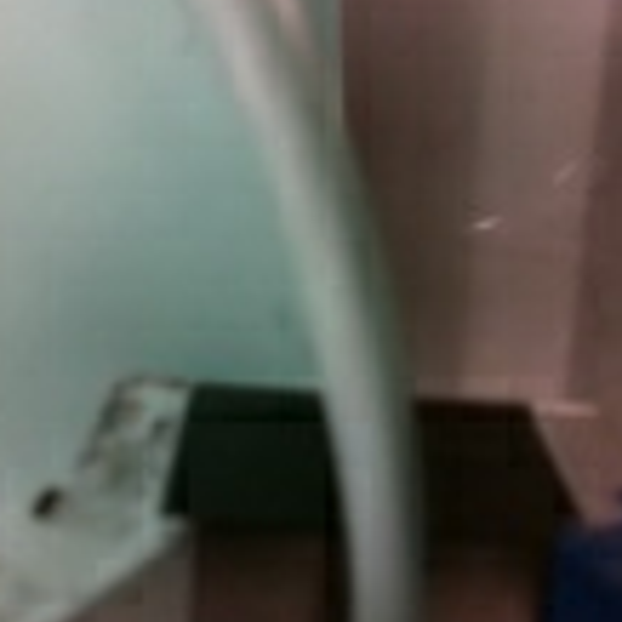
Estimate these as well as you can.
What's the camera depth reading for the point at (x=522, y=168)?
20.2 centimeters
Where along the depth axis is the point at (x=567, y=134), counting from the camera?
19.7 centimeters
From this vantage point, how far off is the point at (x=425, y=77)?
20.1 centimeters
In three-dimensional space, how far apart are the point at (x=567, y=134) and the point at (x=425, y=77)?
3.5 centimeters
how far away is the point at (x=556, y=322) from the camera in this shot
20.9 centimeters
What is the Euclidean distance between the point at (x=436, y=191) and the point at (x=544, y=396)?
5.8 centimeters
